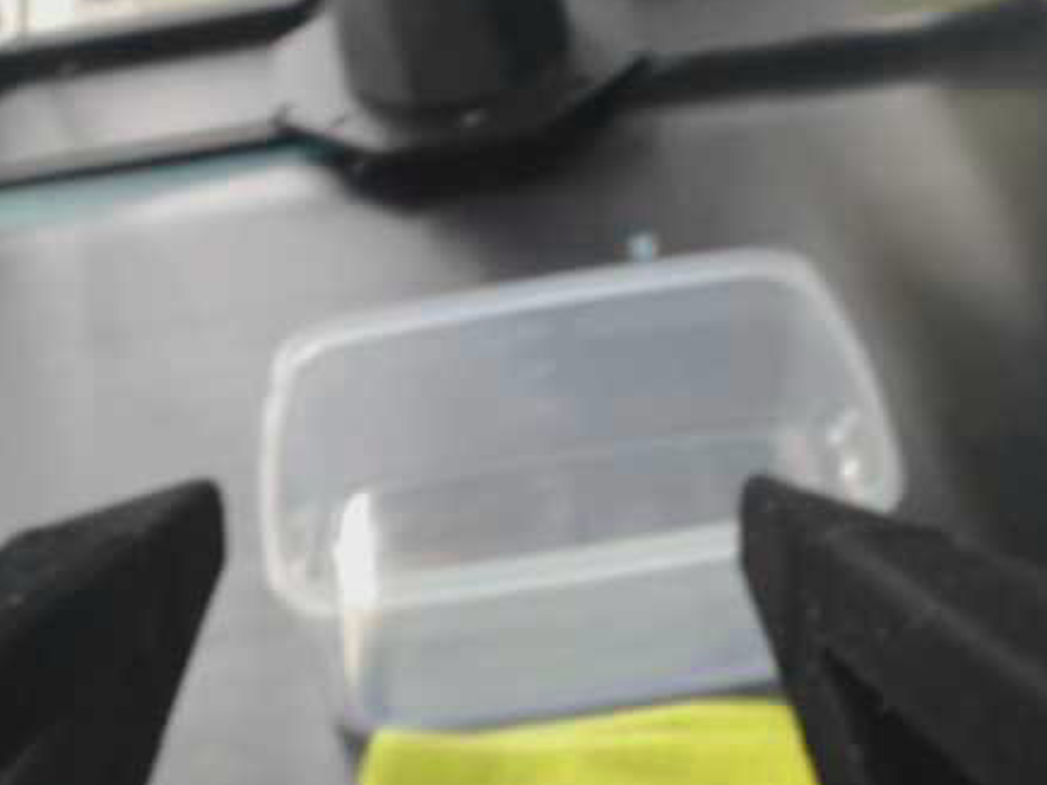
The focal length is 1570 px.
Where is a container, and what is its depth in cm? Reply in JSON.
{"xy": [504, 470], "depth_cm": 51.8}
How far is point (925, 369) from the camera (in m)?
0.533
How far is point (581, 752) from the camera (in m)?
0.423
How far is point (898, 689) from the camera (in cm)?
11.2
